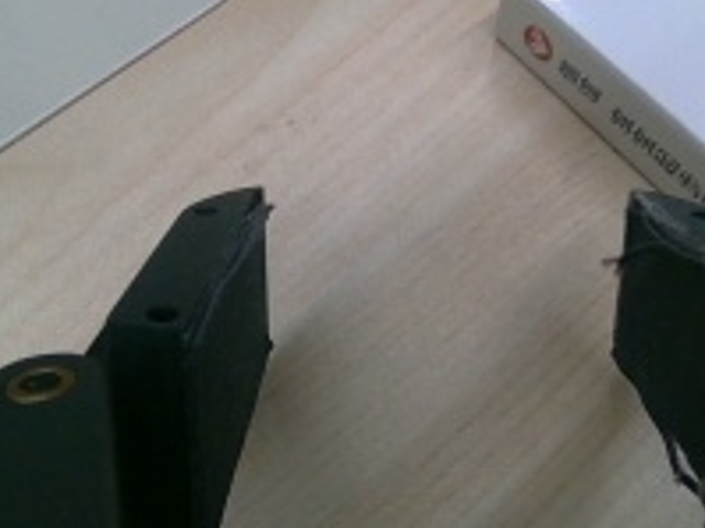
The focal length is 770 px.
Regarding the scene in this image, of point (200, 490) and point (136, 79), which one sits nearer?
point (200, 490)

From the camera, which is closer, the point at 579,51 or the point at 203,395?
the point at 203,395

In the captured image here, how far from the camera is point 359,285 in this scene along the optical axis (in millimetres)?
117

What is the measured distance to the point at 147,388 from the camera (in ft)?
0.23

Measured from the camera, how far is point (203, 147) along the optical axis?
0.421 ft

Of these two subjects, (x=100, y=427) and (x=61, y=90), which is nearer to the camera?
(x=100, y=427)

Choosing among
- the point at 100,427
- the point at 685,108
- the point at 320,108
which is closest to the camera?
the point at 100,427

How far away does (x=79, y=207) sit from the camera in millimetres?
125

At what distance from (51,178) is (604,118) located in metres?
0.09

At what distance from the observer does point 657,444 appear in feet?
0.35

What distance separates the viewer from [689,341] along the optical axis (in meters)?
0.08

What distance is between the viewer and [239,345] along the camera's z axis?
83 mm

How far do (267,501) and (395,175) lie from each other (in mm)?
53

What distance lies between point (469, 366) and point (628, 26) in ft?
0.19

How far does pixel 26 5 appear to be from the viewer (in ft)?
0.47

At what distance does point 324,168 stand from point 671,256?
0.06 m

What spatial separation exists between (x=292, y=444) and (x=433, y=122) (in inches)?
2.24

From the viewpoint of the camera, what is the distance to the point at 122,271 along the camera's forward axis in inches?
4.74

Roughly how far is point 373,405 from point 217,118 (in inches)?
2.19

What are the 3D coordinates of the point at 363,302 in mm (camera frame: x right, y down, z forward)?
(2, 6, 116)

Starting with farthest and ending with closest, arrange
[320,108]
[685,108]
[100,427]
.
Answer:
[320,108], [685,108], [100,427]

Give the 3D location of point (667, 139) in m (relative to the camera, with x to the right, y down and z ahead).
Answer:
(0.047, -0.018, 0.112)

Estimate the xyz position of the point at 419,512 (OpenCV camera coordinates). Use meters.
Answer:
(0.009, 0.033, 0.104)
